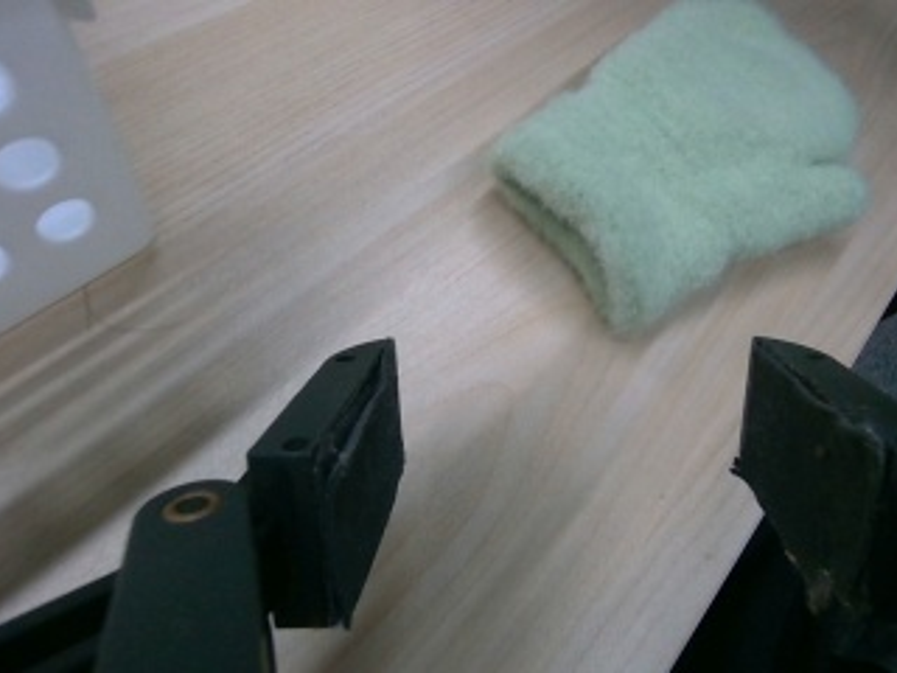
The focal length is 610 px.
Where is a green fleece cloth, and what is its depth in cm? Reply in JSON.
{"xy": [674, 169], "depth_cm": 15.5}
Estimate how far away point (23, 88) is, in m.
0.08
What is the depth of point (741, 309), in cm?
16.5
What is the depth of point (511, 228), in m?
0.16
